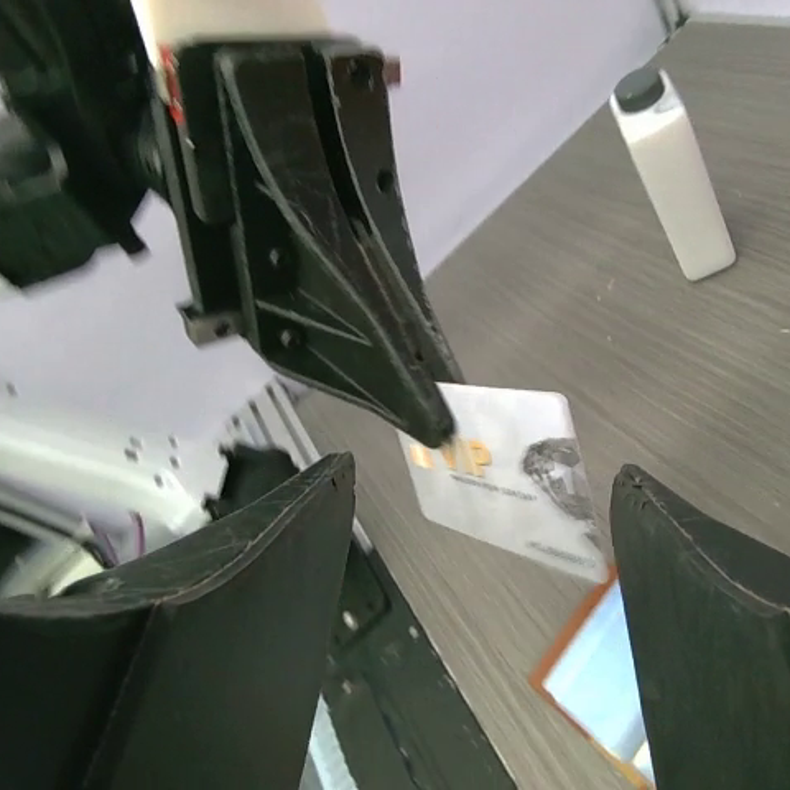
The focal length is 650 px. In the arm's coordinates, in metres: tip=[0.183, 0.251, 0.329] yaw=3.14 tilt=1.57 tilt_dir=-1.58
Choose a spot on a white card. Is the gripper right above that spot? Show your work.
White card: pixel (506, 486)
Where the gripper would land: (549, 541)
Offset right in the image ≈ -0.010 m
Offset up in the image ≈ 0.017 m
Image right, in the arm's axes = (cos(yaw), sin(yaw)) = (cos(3.14), sin(3.14)) = (-1.000, 0.002)
Image up, in the arm's axes = (-sin(yaw), cos(yaw)) = (-0.002, -1.000)
Move = offset right × image right + offset up × image up = -0.010 × (-1.000, 0.002) + 0.017 × (-0.002, -1.000) = (0.010, -0.017) m
New position = tip + move = (0.183, 0.251) + (0.010, -0.017) = (0.193, 0.234) m
Length of the move = √(0.010² + (-0.017)²) = 0.01972 m
Lined up (within 0.02 m)? 0.01972 < 0.02, so yes
